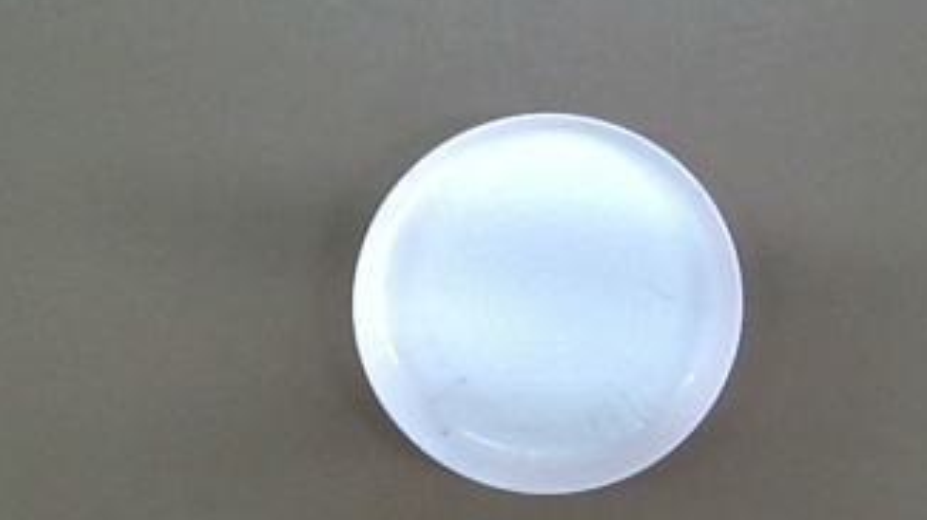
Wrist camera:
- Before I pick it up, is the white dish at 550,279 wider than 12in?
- No
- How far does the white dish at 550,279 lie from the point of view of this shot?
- Somewhere near 53.4cm.
